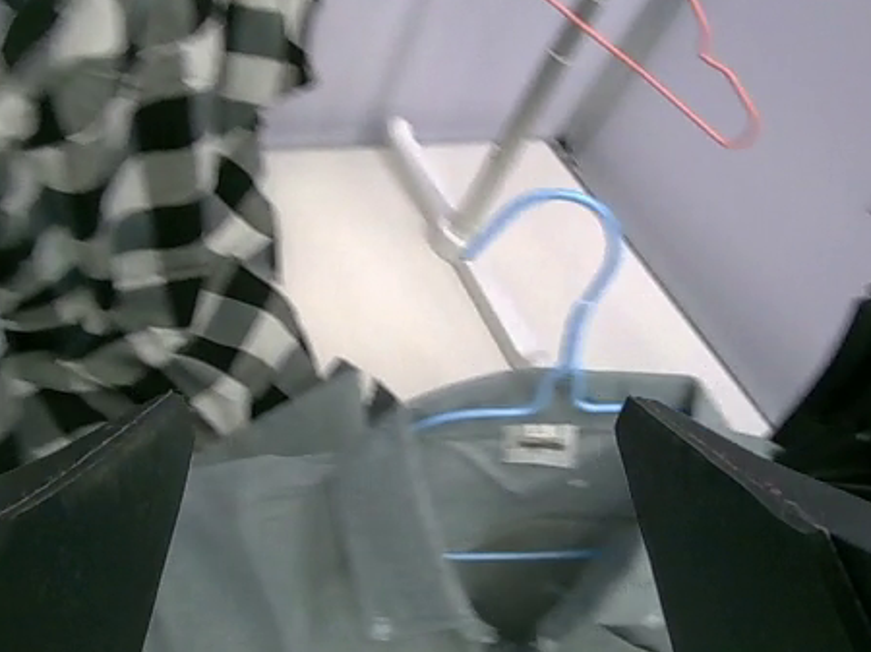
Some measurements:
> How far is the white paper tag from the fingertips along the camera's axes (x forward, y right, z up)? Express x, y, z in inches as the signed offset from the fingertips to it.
7.8, 2.3, -1.7
